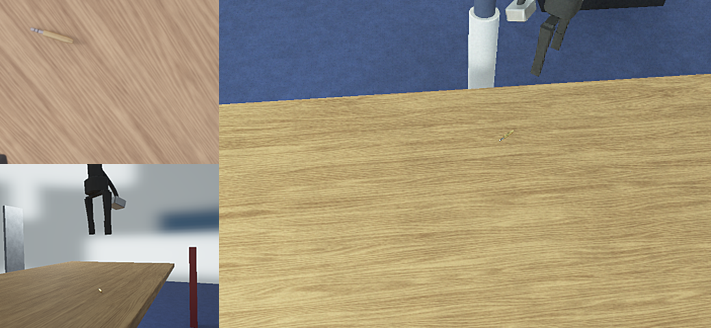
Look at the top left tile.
Can you tell if pixel (203, 10) is more than 200 mm away from the camera?
=> yes
Please give distance of the plug @ (53, 35) from pixel (36, 119). Measure in millimeters. Reply in plain English.
=> The real-world distance between the plug @ (53, 35) and pixel (36, 119) is approximately 100 mm.
How much distance separates the camera from the plug @ (53, 35)? Measure in millimeters. Reply in plain English.
=> The distance between the lens and the plug @ (53, 35) is 259 mm.
What is the distance between pixel (134, 144) and pixel (203, 10), measured point to point? Measure in millimeters. Reply in plain English.
=> Between pixel (134, 144) and pixel (203, 10), the distance is 165 mm.
I want to know how far pixel (202, 112) is from the camera. Measure in millimeters. Reply in plain English.
=> Pixel (202, 112) has a depth from the camera of 285 mm.
